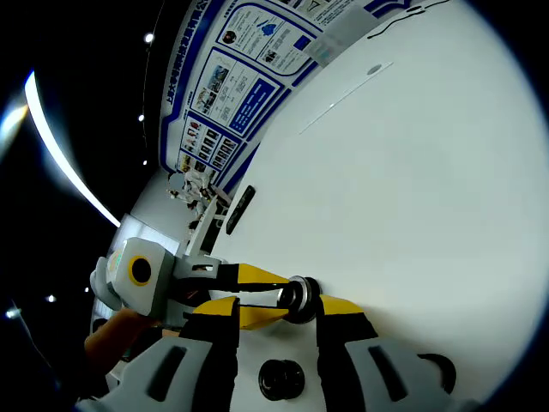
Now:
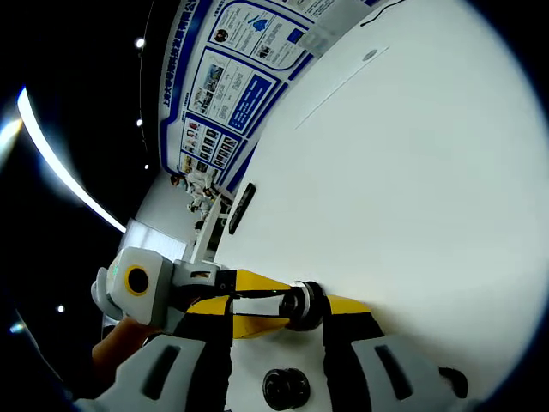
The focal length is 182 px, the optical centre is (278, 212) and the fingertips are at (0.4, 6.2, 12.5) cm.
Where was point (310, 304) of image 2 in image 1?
[307, 297]
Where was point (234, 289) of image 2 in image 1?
[236, 282]
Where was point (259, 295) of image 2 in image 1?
[259, 289]
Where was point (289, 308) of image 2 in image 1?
[287, 301]
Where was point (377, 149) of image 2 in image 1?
[376, 160]
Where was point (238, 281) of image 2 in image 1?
[239, 275]
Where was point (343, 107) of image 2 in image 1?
[346, 118]
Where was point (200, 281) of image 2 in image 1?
[201, 275]
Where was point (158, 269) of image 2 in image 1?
[160, 261]
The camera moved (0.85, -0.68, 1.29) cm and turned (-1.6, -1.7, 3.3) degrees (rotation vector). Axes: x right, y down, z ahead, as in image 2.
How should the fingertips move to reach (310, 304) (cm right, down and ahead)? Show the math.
In image 1: (307, 297)
Lens distortion: too large to triangulate
Estimated depth ≈ 11.9 cm
Right of the camera ≈ 2.4 cm
Down from the camera ≈ 6.7 cm
From the fingertips = (right, down, depth) - fingertips = (2.4, 6.7, 11.9) - (0.4, 6.2, 12.5) = (2.0, 0.5, -0.6) cm
Between the fingers? yes
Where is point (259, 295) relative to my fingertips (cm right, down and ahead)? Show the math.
In image 1: (259, 289)
Lens distortion: too large to triangulate
Estimated depth ≈ 14.5 cm
Right of the camera ≈ -1.6 cm
Down from the camera ≈ 7.2 cm
From the fingertips = (right, down, depth) - fingertips = (-1.6, 7.2, 14.5) - (0.4, 6.2, 12.5) = (-2.0, 1.0, 2.0) cm
Between the fingers? no
